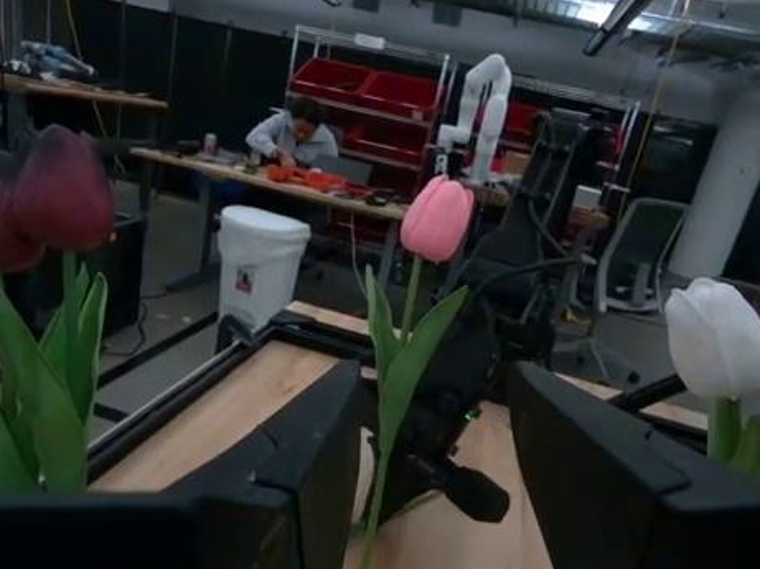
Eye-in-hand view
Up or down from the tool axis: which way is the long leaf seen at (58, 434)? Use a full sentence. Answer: To aim directly at the long leaf seen at (58, 434), the end effector must shift, in its own frame, down.
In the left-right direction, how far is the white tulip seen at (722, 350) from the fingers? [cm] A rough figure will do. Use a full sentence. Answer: With respect to the gripper tips, the lateral displacement of the white tulip seen at (722, 350) is 12 centimeters to the right.
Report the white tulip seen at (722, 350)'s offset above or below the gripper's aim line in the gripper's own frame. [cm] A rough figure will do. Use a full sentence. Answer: The TCP, moving up or down in the end effector's frame to center on the white tulip seen at (722, 350), needs to go 3 centimeters down.
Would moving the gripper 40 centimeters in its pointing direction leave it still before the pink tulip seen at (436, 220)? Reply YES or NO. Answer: NO.
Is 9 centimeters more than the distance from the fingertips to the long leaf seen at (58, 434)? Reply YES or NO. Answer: NO.
